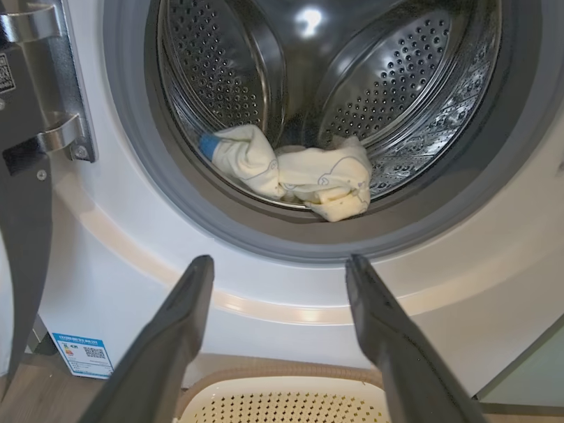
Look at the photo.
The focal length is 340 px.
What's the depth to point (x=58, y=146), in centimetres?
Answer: Around 24.6 cm
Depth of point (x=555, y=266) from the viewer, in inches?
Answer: Around 12.4 in
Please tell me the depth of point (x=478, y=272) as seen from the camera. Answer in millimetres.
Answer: Around 336 mm
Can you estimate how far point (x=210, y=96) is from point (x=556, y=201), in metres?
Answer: Around 0.330 m
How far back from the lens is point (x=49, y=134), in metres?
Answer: Around 0.235 m
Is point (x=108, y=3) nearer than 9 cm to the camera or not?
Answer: No
